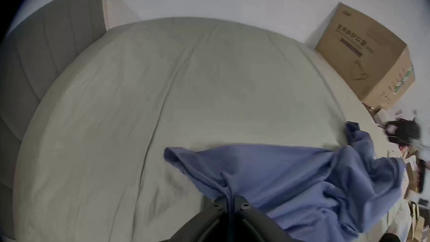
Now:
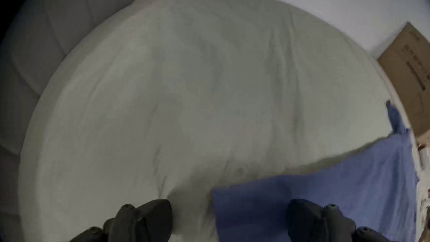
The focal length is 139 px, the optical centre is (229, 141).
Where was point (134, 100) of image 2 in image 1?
[117, 83]
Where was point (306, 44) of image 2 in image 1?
[216, 47]
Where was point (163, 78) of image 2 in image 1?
[131, 74]
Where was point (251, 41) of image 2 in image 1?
[176, 53]
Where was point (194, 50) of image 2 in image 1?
[146, 61]
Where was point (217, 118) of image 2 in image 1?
[151, 83]
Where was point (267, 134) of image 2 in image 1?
[171, 85]
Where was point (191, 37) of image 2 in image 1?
[145, 56]
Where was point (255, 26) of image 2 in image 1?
[182, 44]
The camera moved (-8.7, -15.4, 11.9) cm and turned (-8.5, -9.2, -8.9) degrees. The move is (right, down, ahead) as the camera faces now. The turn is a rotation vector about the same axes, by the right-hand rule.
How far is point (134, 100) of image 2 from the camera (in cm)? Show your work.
Same point in image 1: (117, 83)
Lens distortion: too large to triangulate
Estimated depth ≈ 11.4 cm
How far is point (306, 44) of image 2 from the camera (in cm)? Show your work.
Same point in image 1: (216, 47)
Lens distortion: too large to triangulate
Estimated depth ≈ 20.6 cm
